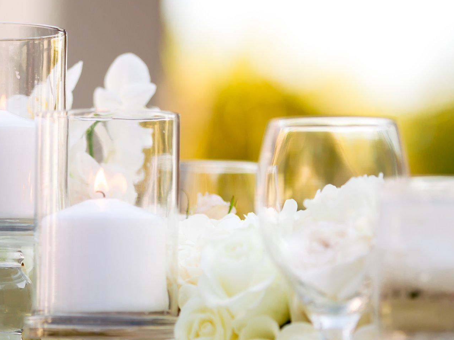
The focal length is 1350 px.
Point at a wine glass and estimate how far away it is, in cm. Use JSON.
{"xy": [326, 233], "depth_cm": 75.8}
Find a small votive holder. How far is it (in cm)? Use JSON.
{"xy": [107, 250], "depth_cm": 81.8}
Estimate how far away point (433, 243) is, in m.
0.709
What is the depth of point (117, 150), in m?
0.850
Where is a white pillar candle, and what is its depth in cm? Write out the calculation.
Location: (103, 259)
Edges: (40, 258), (166, 260)
Size in the image = √((166 - 40)² + (260 - 258)²) = 126 px
Physical size ≈ 7.7 cm
Distance from the camera = focal length · physical size / size in the image = 1350 · 7.7 / 126 = 82.5 cm
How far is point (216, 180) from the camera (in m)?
1.229
